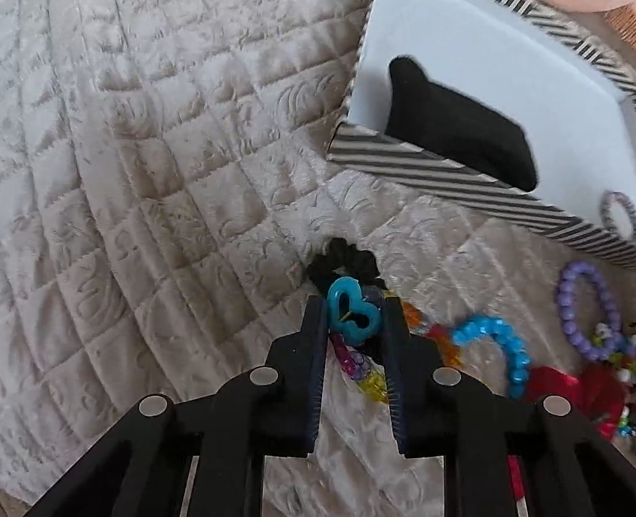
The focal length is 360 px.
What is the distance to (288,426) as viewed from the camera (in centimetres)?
7.4

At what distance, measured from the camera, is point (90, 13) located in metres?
0.18

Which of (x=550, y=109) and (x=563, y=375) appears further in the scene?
(x=550, y=109)

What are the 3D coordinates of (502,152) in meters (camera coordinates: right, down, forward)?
(0.101, -0.057, 0.176)

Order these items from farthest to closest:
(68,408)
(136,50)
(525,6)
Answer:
(525,6)
(136,50)
(68,408)

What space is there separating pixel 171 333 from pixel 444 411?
0.12m

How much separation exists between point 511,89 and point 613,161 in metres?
0.14

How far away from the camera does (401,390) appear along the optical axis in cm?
7.9

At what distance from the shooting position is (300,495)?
0.14 metres

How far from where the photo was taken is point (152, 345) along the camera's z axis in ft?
0.47

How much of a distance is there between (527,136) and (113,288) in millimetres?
278

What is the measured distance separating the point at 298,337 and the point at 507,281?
148mm

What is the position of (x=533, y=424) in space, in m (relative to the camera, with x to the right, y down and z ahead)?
(0.047, 0.039, 0.065)

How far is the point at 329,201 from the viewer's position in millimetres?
181

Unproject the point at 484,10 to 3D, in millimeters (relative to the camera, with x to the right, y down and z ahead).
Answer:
(154, -233, 257)

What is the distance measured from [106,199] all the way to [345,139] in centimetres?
11.9

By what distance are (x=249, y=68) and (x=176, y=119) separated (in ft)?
0.19

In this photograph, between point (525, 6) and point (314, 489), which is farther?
point (525, 6)

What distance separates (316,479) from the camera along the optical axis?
147 millimetres

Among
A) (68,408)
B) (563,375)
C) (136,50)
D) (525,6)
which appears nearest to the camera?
(68,408)

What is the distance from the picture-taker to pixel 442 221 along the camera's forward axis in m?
0.19

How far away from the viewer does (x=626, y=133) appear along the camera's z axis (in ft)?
0.90

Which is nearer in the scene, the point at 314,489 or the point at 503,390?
the point at 314,489
